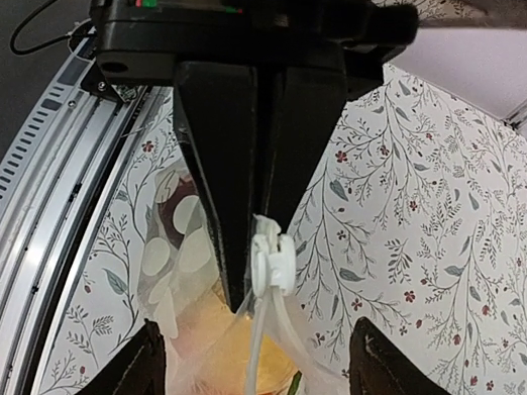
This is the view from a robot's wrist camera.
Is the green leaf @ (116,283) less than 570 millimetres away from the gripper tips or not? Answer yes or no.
Yes.
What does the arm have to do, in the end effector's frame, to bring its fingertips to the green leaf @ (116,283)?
Left 142 millimetres, down 167 millimetres, forward 178 millimetres.
